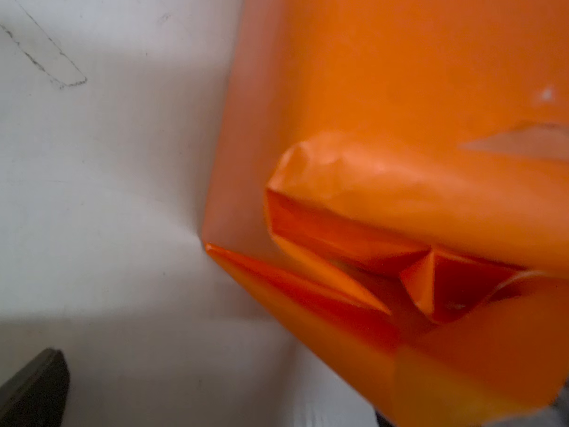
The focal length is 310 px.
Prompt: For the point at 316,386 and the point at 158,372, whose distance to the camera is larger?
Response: point at 316,386

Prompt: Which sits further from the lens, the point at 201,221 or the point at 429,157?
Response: point at 201,221

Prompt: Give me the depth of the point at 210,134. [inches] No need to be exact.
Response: 5

